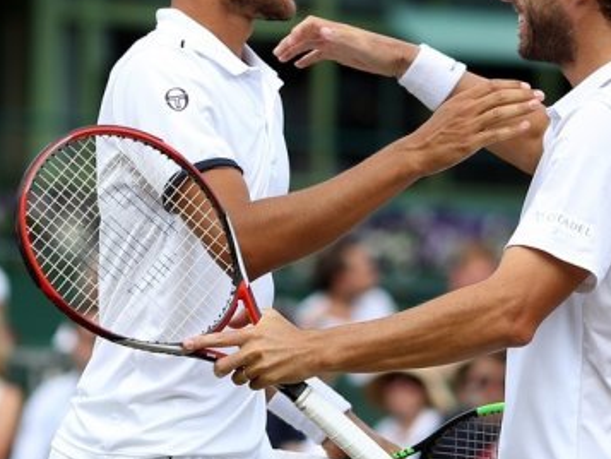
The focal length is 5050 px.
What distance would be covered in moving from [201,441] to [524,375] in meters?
1.01

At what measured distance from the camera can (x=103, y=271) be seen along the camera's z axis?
10640 mm

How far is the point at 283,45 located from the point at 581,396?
5.22ft

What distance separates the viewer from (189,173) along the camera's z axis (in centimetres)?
1013

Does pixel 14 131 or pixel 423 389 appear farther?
pixel 14 131

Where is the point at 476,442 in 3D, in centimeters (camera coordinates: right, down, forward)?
(37, 46, 1096)

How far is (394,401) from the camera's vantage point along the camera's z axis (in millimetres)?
19702

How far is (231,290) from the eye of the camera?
34.3 ft

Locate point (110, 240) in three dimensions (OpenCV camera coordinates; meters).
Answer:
(-0.41, 0.02, 10.66)

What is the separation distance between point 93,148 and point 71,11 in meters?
29.6

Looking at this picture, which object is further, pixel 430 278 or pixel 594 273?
pixel 430 278

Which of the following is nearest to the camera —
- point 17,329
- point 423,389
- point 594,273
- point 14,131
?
point 594,273

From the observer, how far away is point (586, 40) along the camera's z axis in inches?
393

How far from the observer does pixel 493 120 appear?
1001 cm

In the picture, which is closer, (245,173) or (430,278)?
(245,173)

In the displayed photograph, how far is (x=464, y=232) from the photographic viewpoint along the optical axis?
3699 cm

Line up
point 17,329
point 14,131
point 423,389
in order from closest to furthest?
point 423,389, point 17,329, point 14,131

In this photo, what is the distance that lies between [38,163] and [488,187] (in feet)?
103

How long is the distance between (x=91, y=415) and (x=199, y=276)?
0.43 meters

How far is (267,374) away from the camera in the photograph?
9565mm

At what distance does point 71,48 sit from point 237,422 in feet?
99.0

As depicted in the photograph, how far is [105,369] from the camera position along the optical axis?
10.7m

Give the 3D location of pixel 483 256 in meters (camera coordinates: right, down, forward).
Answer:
(0.84, 0.13, 23.93)
